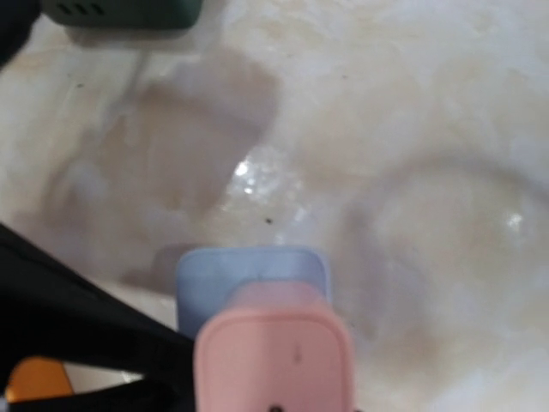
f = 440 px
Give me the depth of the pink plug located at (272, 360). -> 7.2 centimeters
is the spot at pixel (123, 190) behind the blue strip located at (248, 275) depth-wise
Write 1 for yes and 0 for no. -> 1
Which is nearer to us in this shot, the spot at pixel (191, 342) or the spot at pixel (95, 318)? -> the spot at pixel (95, 318)
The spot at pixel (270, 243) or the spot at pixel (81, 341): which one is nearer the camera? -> the spot at pixel (81, 341)
